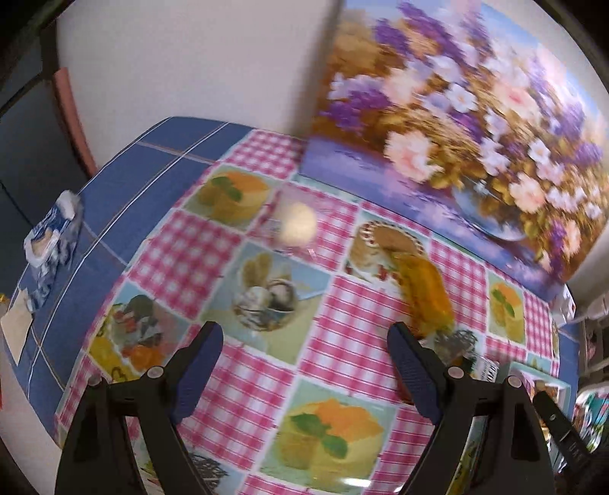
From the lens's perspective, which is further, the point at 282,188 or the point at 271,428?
the point at 282,188

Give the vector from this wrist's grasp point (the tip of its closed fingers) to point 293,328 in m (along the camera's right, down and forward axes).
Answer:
(-0.010, 0.037, 0.111)

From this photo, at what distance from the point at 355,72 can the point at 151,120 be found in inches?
24.23

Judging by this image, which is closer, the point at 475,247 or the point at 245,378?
the point at 245,378

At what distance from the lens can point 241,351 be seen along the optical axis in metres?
0.223

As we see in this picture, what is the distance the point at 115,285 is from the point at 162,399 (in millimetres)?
271

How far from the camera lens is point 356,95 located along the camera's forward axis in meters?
0.254

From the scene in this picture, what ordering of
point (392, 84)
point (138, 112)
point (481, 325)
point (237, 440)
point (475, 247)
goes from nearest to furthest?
point (237, 440) < point (392, 84) < point (481, 325) < point (475, 247) < point (138, 112)

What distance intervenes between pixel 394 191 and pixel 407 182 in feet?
0.083

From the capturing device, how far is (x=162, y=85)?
0.407 meters

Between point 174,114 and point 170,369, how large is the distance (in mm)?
665

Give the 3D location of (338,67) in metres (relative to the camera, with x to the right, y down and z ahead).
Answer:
(0.048, -0.264, 0.234)

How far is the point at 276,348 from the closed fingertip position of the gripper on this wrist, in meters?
0.117

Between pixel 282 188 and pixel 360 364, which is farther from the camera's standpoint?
pixel 282 188

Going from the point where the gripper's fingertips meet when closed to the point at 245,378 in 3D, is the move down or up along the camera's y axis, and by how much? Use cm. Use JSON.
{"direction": "down", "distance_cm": 8.3}

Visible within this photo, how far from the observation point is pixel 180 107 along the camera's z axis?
450mm

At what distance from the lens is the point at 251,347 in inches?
8.93

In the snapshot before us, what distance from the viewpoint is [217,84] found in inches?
15.12

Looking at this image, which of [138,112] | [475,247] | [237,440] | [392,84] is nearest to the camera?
[237,440]

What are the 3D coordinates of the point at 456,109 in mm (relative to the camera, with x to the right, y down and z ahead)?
(201, -201, 210)

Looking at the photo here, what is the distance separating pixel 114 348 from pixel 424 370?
1.005ft

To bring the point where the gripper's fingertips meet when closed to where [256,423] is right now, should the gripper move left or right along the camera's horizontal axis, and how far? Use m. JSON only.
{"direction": "left", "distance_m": 0.046}

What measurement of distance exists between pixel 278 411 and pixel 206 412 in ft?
0.242

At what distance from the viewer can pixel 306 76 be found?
0.328 meters

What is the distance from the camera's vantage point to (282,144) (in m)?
0.409

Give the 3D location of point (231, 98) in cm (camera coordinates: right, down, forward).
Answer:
(-15.9, -35.8, 40.4)

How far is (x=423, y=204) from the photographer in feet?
1.034
